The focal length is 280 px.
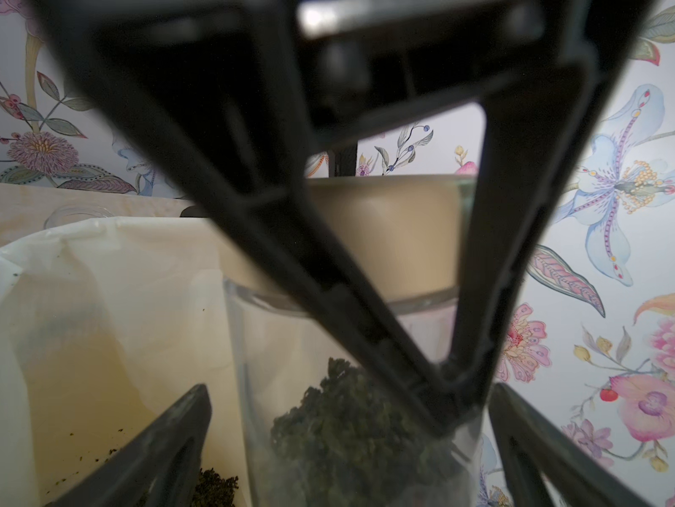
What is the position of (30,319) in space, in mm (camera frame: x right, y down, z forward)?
(-184, 37, 180)

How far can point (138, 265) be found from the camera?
0.218 metres

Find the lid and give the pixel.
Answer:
(391, 228)

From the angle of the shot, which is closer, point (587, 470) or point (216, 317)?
point (587, 470)

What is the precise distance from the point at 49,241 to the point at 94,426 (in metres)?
0.234

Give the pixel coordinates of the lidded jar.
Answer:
[269,351]

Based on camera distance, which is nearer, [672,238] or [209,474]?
[209,474]

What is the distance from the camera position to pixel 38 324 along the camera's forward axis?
0.615 ft

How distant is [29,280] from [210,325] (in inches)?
6.35

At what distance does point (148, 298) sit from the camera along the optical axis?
0.791ft

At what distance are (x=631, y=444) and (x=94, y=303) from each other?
692 mm

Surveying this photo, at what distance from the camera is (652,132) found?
15.35 inches

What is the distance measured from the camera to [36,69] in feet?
1.580

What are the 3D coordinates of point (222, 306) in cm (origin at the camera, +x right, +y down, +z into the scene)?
(-11.9, 5.0, 30.3)

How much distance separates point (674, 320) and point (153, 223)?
0.647 m

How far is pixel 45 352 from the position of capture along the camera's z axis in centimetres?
20.7

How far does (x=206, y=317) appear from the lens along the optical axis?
299 mm

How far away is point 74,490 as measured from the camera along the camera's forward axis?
62 mm

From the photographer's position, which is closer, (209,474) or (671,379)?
(209,474)
